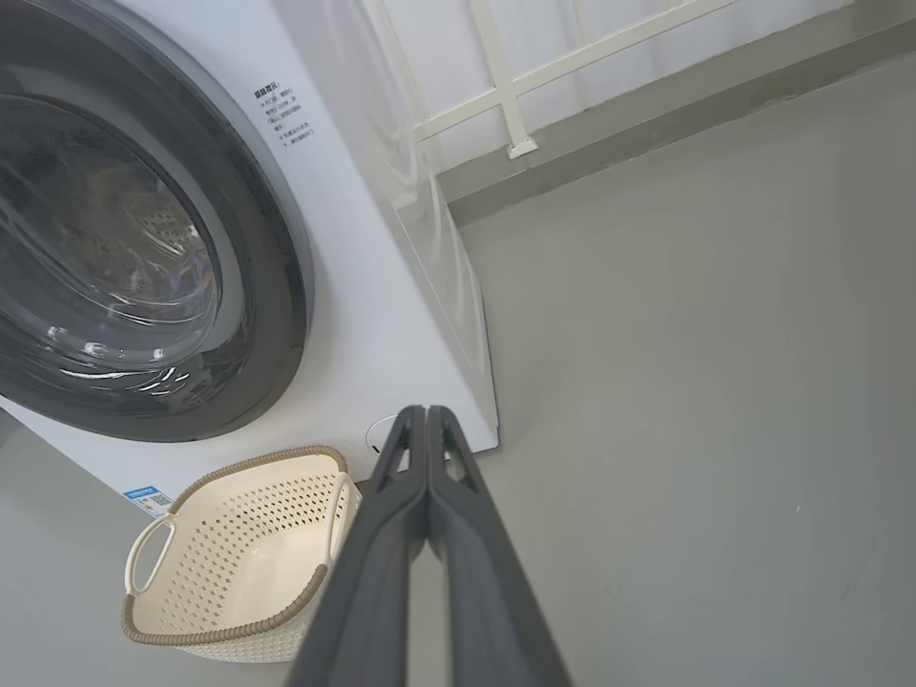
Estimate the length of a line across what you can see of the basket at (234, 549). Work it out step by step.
Real size ~ 22.8 cm
Endpoints: (193, 653), (274, 453)
Size in pixels = sqrt((274 - 193)**2 + (653 - 453)**2) = 216 px
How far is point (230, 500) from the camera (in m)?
0.64
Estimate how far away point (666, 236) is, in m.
0.80
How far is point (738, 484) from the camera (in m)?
0.45
